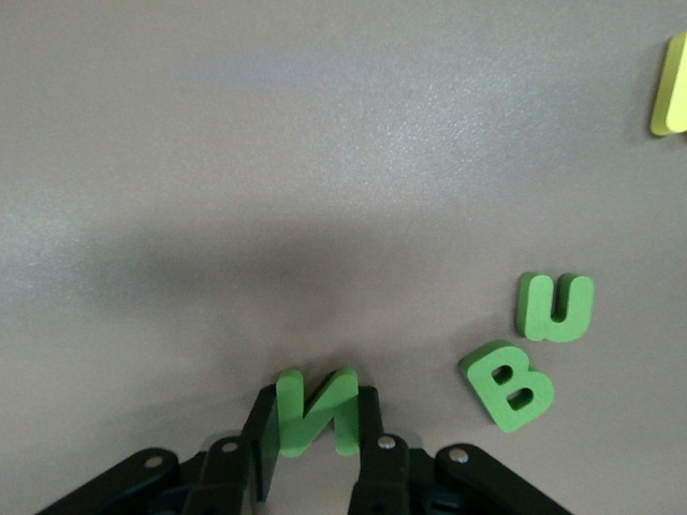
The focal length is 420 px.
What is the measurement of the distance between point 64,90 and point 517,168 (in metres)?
0.157

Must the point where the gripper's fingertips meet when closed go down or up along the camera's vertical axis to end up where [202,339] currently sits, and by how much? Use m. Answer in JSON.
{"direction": "up", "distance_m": 0.030}

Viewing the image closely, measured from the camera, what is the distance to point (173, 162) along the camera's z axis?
14.2 cm

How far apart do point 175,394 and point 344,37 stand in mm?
140

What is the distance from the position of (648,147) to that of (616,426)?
0.105 metres

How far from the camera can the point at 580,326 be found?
146 mm

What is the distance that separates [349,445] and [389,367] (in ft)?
0.103

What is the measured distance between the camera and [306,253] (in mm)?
148

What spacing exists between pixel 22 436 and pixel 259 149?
0.459 feet

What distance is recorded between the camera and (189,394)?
15.4 centimetres

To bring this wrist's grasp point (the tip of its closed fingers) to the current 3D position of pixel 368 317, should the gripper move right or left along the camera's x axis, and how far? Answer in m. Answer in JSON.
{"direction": "right", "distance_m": 0.019}

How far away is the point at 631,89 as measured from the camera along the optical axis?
0.141 meters

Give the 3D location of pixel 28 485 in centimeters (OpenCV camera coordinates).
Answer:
(-12.1, 8.7, 15.8)

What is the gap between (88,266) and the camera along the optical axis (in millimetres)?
147

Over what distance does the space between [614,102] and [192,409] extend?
0.613 ft

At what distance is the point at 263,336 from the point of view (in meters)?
0.152

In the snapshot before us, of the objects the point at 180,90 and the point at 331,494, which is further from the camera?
the point at 331,494

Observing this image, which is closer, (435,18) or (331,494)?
(435,18)

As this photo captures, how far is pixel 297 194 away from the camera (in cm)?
14.5

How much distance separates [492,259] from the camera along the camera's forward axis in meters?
0.149

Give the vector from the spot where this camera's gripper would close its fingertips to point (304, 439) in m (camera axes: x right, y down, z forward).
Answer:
(-0.004, 0.005, -0.015)

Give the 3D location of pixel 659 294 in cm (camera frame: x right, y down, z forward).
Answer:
(11.6, 1.3, 15.2)

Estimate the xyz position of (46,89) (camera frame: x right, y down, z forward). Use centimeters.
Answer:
(-10.0, -5.7, 13.8)

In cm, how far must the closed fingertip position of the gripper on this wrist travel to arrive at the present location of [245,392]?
3.0

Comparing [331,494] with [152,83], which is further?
[331,494]
